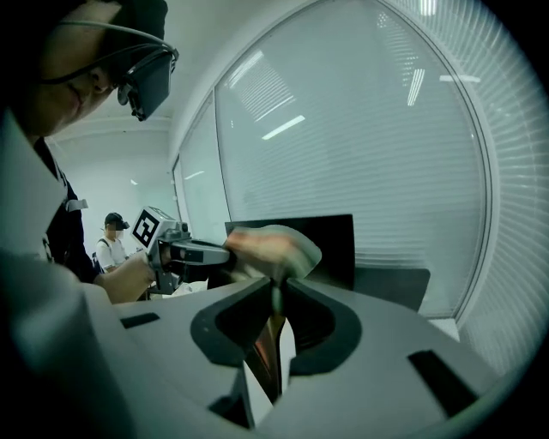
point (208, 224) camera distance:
51.7 in
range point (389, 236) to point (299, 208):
13.3 in
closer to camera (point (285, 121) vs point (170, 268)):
point (170, 268)
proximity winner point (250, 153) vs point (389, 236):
point (389, 236)
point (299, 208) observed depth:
20.8 in
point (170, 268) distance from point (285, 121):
26.5 in
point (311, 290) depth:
3.2 in
